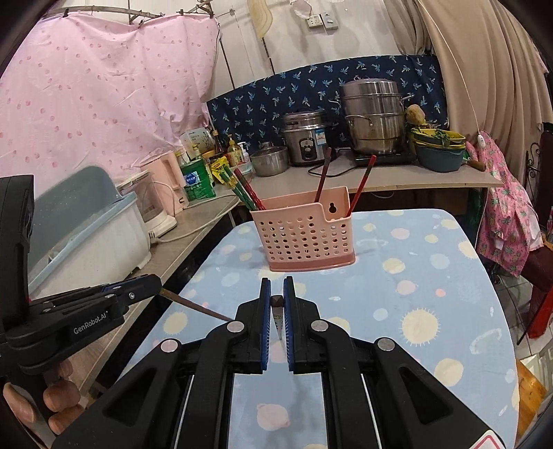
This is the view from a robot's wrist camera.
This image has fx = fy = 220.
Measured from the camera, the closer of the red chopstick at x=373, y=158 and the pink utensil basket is the red chopstick.
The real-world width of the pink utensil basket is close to 178 mm.
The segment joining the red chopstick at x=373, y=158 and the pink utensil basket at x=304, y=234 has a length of 186 mm.
